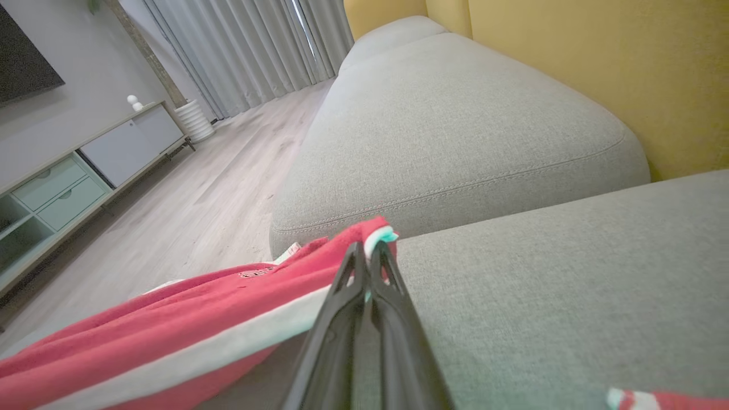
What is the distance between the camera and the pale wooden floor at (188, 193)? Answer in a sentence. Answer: The pale wooden floor at (188, 193) sits about 1.78 m away.
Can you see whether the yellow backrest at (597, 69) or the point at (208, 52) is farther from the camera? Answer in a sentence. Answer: The point at (208, 52), it's more distant.
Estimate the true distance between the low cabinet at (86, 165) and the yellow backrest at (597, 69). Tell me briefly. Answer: Just about 2.49 m.
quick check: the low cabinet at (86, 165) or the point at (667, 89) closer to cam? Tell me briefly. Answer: The point at (667, 89), I think.
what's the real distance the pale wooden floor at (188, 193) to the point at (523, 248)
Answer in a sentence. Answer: The distance is about 2.02 m.
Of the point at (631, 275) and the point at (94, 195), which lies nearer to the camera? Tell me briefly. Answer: Going with the point at (631, 275).
